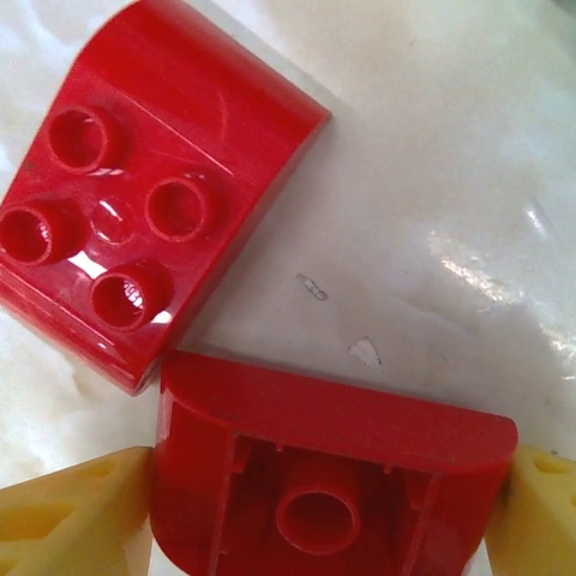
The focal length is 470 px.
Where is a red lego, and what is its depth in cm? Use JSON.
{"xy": [172, 135], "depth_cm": 6.7}
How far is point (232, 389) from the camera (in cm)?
7.6
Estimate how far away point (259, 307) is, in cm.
9.0
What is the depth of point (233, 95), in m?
0.069
